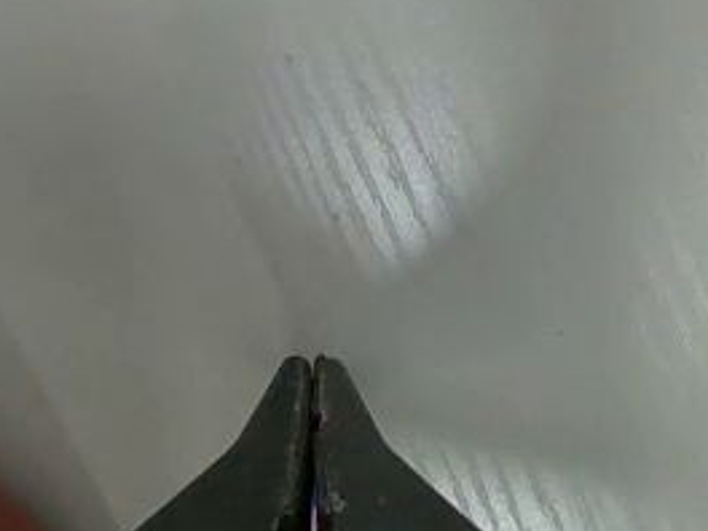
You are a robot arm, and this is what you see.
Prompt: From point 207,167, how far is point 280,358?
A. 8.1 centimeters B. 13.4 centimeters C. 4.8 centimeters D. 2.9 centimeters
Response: D.

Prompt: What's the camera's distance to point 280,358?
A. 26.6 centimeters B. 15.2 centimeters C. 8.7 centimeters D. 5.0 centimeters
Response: B.

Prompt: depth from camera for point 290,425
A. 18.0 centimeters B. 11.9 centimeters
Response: B.

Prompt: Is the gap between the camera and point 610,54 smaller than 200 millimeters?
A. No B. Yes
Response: B.

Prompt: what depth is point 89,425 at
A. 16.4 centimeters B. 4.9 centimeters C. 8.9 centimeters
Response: A.

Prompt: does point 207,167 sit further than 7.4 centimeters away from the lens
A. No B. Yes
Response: B.

